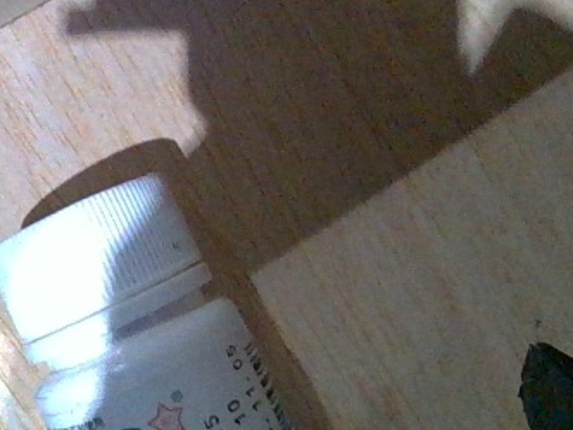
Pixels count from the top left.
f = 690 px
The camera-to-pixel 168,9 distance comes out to 4.6 in.
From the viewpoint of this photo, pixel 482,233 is 5.0 in away.
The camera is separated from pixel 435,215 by 5.0 in.
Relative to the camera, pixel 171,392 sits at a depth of 3.2 in.
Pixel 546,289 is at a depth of 5.1 in.
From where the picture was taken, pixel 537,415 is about 4.2 in away.
